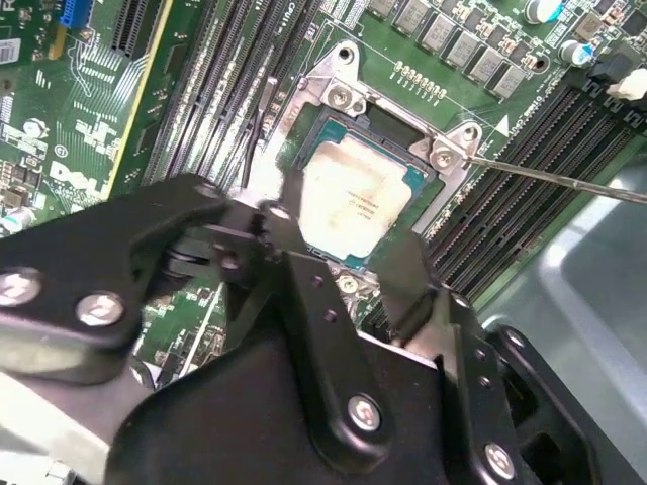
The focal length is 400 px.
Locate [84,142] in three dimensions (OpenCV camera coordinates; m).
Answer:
(-0.097, -0.039, 0.161)

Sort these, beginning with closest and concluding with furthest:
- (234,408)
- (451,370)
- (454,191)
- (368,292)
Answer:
(234,408), (451,370), (454,191), (368,292)

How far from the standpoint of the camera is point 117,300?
6.5cm

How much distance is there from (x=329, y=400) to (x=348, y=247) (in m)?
0.114

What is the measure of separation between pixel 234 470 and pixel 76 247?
4.6 cm

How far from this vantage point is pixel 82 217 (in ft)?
0.253

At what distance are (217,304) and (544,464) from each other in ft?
0.507

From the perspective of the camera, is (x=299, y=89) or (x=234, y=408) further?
(x=299, y=89)

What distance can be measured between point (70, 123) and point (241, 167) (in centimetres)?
6.9

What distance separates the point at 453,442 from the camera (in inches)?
2.85

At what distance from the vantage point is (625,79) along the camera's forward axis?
132 mm

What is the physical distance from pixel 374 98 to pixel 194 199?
0.078 m

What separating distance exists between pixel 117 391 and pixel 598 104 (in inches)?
6.85

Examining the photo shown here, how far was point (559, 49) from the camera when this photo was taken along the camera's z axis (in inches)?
5.53

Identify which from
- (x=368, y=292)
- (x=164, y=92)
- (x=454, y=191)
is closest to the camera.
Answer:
(x=164, y=92)

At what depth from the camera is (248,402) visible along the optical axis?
0.211ft

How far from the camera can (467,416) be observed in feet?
0.245

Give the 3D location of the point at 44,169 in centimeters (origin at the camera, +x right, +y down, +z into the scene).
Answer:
(-11.7, -3.0, 16.7)

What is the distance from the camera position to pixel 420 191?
0.163 meters

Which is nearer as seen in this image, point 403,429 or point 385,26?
point 403,429

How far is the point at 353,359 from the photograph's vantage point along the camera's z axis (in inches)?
2.92

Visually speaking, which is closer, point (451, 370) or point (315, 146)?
point (451, 370)

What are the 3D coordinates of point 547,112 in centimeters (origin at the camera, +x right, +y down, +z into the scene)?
(8.4, -4.7, 14.8)
